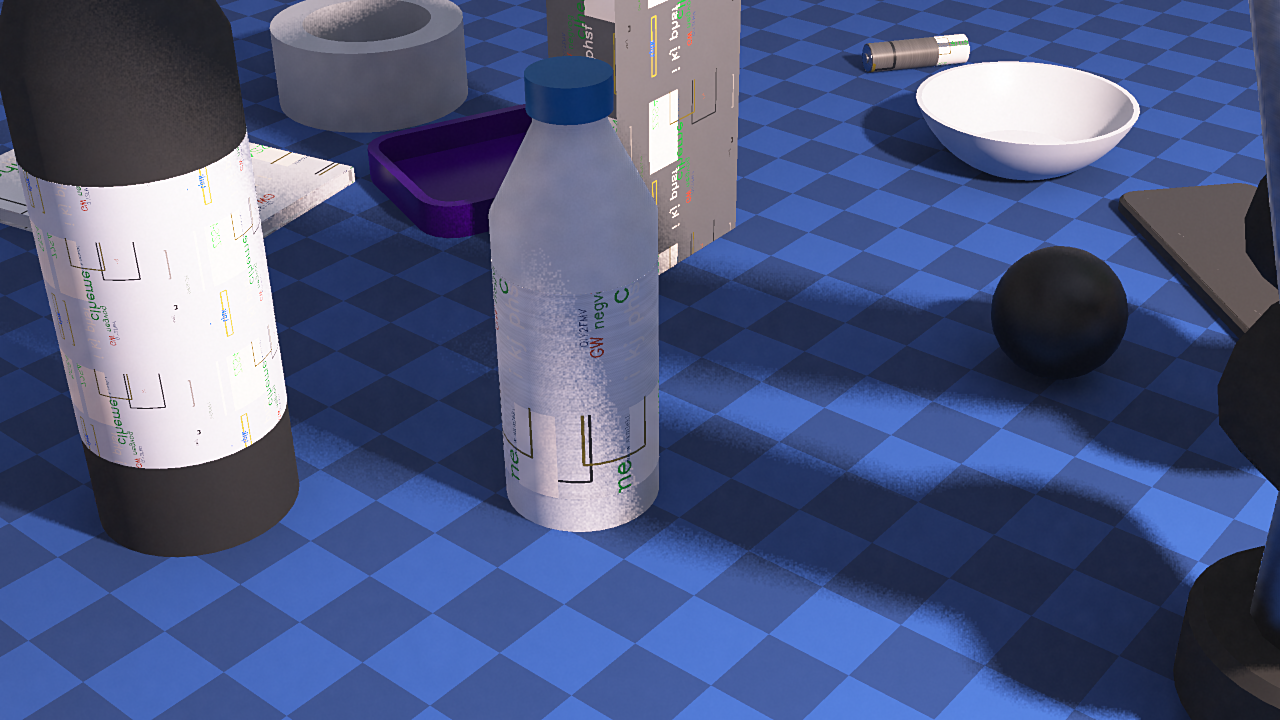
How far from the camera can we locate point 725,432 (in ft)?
2.15

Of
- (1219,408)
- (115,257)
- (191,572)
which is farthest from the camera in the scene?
(191,572)

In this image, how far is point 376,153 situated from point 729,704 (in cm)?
43.8

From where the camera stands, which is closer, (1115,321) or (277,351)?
(277,351)

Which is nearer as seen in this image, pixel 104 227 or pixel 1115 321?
pixel 104 227

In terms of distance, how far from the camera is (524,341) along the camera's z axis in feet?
1.84

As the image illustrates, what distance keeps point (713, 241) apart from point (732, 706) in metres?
0.33

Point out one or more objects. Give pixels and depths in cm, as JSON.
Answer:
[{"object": "battery", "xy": [915, 53], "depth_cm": 98.9}, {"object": "bottle", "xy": [576, 309], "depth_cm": 54.8}]

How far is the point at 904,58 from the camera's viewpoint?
3.244 ft

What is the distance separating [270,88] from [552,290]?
0.50m

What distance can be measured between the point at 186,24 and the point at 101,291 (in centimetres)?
9.4

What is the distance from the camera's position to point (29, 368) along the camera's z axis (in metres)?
0.70

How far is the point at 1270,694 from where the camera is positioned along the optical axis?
0.47m

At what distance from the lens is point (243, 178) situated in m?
0.54

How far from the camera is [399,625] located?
55.3 centimetres

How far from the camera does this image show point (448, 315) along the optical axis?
2.425 ft

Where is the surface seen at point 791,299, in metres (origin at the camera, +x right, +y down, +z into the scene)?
(0.071, -0.029, 0.749)

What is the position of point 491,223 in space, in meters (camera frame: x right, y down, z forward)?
(-0.052, -0.048, 0.553)
